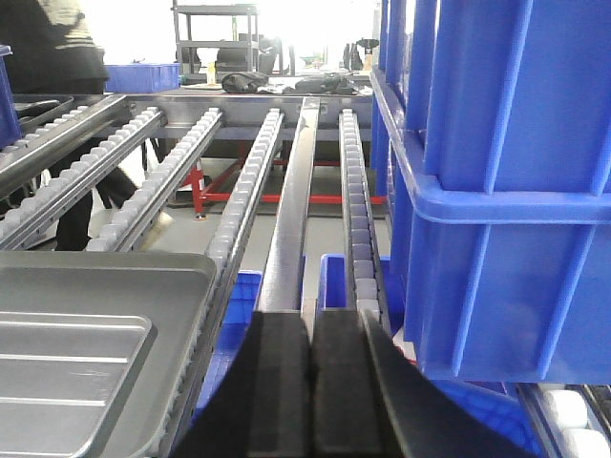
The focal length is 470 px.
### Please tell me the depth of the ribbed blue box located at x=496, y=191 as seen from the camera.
About 29.8cm.

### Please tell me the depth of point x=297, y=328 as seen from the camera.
About 10.2cm.

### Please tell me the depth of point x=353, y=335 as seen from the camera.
About 10.3cm.

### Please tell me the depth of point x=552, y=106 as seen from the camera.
About 27.6cm.

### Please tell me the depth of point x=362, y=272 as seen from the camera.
About 53.8cm.

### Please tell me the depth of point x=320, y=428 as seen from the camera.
About 7.5cm.

